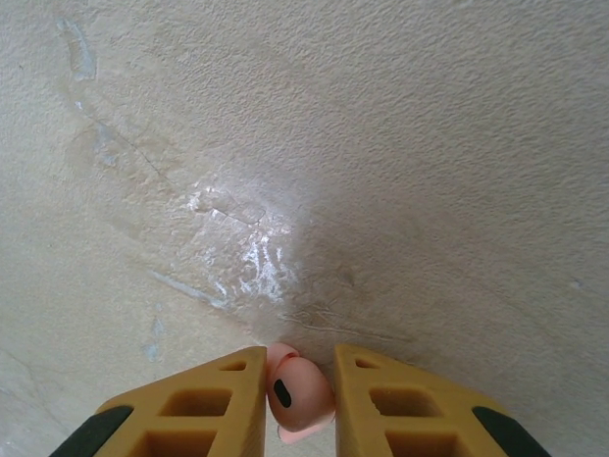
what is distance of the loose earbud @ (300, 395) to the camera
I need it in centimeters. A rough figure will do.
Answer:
Around 9cm
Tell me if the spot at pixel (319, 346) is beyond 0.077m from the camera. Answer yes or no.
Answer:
Yes
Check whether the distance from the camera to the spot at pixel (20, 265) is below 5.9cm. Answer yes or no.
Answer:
No
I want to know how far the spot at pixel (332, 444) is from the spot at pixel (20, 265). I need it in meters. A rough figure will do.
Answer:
Around 0.12m
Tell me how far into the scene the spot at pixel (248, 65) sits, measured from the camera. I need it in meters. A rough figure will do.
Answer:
Around 0.08m
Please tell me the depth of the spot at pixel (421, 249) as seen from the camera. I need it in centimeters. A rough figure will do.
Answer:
Around 8cm
